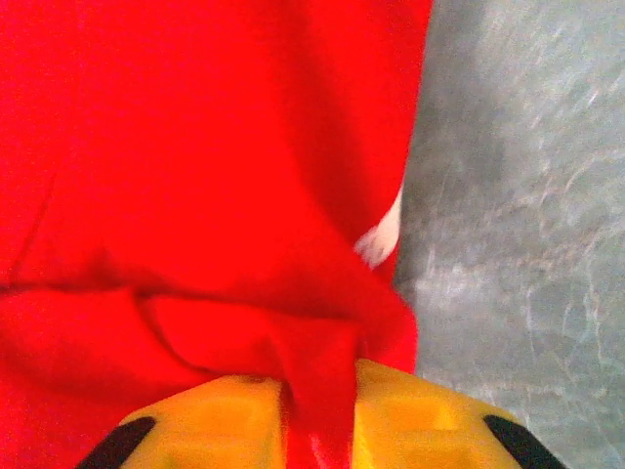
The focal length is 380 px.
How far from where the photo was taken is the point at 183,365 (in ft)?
0.308

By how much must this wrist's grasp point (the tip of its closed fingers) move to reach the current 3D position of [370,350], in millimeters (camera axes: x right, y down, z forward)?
(13, -5, 4)

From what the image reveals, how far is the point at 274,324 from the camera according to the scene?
0.283 feet

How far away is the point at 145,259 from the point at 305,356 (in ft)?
0.173

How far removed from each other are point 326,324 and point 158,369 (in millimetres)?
45

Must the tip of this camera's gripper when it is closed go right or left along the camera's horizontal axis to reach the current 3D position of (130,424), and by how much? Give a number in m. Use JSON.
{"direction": "left", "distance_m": 0.031}

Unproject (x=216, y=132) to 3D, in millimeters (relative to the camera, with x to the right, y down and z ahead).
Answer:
(-24, -23, 90)

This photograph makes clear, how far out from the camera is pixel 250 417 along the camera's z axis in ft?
0.218

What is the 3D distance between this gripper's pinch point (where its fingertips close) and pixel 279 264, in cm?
2.9

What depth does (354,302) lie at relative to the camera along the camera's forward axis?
9.4cm

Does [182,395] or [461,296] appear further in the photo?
[461,296]

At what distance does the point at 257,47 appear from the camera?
0.266 ft

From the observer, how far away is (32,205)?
4.35 inches

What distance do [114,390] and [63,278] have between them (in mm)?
37

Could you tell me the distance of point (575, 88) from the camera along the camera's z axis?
0.081 m

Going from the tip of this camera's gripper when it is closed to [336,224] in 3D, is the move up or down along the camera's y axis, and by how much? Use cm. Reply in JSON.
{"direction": "up", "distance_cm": 3.7}

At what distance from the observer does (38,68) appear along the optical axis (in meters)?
0.096

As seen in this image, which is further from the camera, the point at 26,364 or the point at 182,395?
the point at 26,364

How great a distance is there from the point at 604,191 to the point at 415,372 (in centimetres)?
8.0

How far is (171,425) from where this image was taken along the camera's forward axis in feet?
0.205

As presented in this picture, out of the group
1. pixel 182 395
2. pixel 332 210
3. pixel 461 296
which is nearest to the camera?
pixel 182 395

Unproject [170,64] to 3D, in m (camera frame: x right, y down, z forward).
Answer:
(-0.033, -0.038, 0.086)

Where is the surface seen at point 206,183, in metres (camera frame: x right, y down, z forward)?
(-0.027, -0.012, 0.095)

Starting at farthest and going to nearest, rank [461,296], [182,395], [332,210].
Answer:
[461,296]
[332,210]
[182,395]

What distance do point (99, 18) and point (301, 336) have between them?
8.4 centimetres

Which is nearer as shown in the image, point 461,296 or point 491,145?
point 491,145
